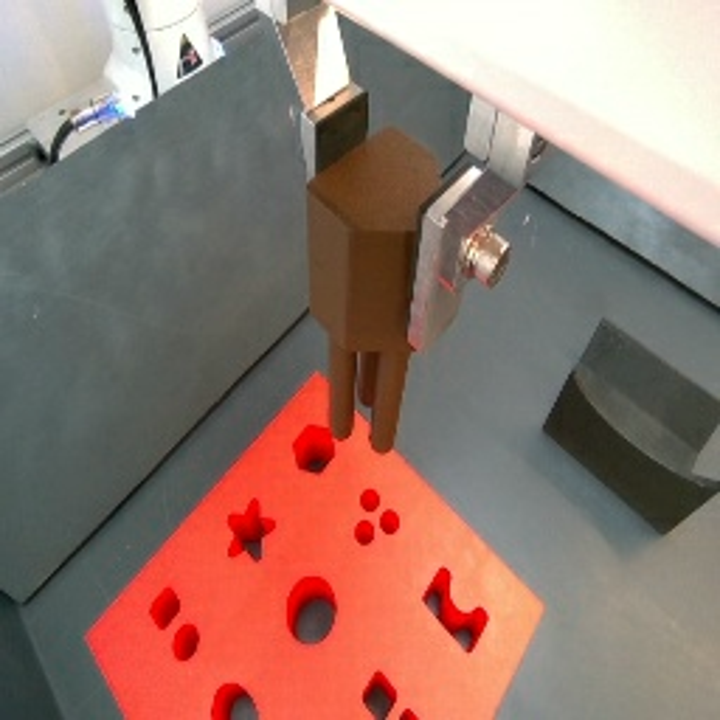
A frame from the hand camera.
**Question:** Estimate the camera's range to the dark brown peg located at [367, 282]. (in inches)
**Answer:** approx. 5.5 in

**Question:** Estimate the camera's range to the point at [679, 445]. (in inches)
**Answer:** approx. 16.0 in

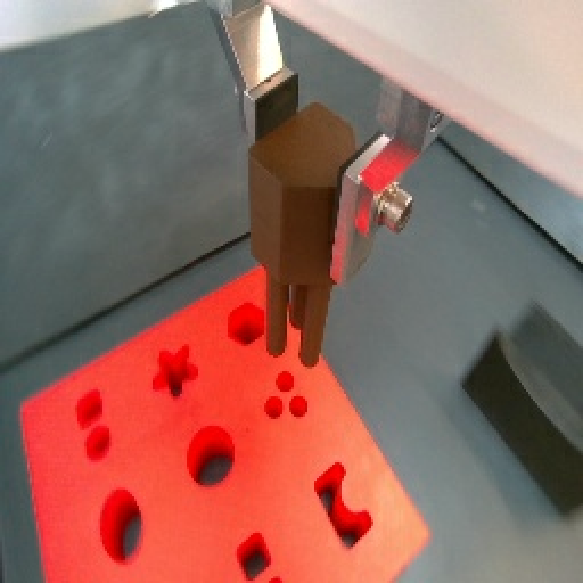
**Question:** Estimate the camera's range to the red block located at [217, 447]. (in inches)
**Answer:** approx. 11.8 in

**Question:** Estimate the camera's range to the point at [413, 531]. (in inches)
**Answer:** approx. 9.9 in

